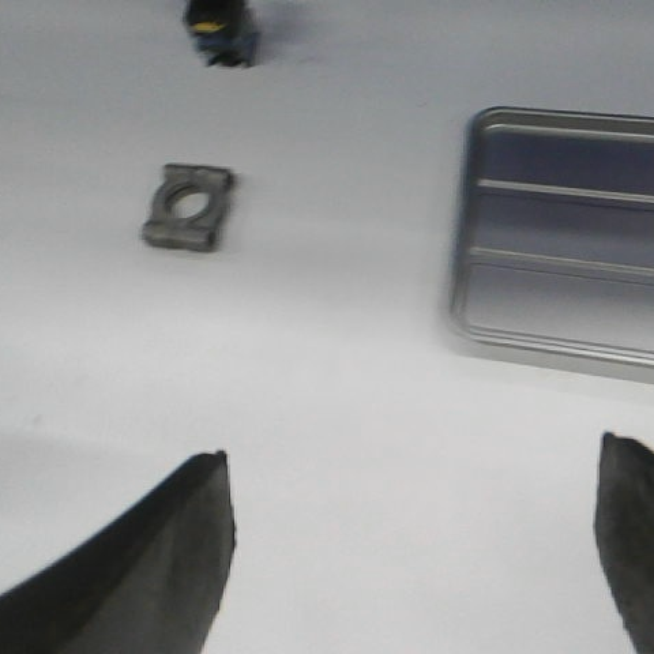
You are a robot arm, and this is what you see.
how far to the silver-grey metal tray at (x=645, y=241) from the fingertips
269 millimeters
